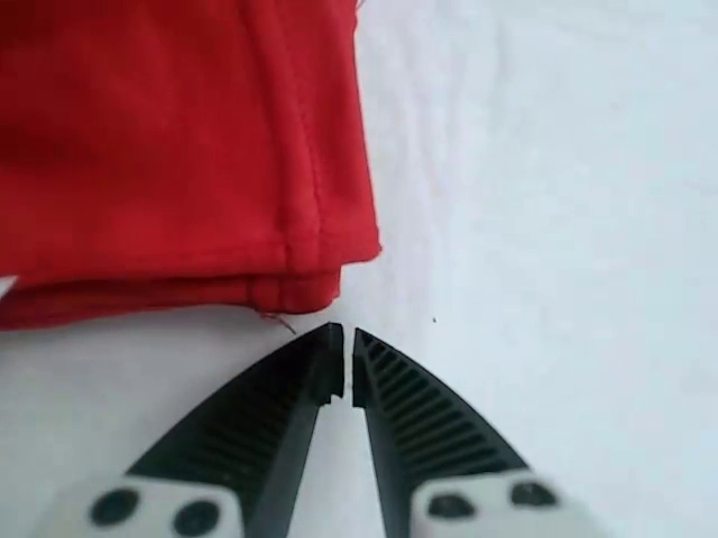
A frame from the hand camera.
Is the spot at (248, 127) less than 6.7 cm from the camera? -> no
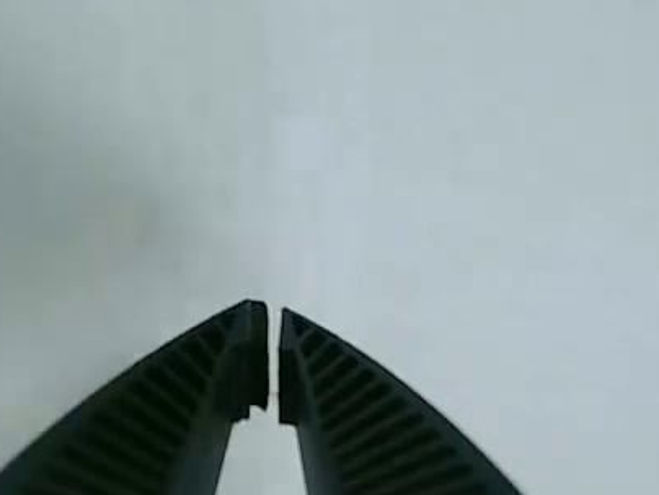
Is the spot at (255, 82) less than 8 cm from the camera? -> no
